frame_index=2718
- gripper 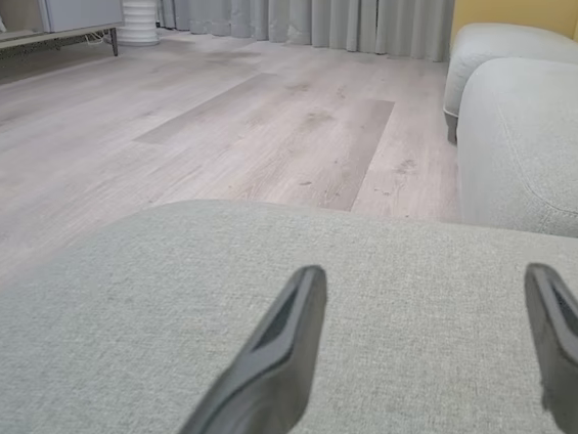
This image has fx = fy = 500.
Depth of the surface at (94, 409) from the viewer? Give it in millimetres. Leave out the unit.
232
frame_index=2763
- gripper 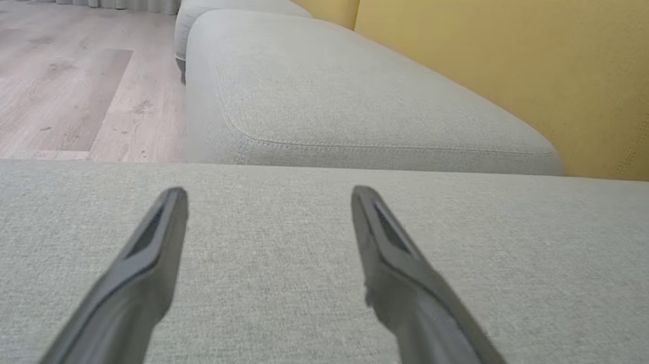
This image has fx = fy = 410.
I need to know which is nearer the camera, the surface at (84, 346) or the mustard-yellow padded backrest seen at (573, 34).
surface at (84, 346)
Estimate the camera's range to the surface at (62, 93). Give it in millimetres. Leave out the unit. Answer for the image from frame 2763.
1355
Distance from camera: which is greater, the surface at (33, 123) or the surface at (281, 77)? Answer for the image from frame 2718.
surface at (281, 77)
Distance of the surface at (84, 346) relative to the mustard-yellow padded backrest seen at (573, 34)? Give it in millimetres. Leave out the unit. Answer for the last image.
856
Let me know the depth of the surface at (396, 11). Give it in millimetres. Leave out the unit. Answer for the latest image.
1281
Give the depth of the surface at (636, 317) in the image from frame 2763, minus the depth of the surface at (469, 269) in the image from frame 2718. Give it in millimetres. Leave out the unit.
-55
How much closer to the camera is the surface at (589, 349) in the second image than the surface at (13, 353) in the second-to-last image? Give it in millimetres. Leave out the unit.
51
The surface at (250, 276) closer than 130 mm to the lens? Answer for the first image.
No.
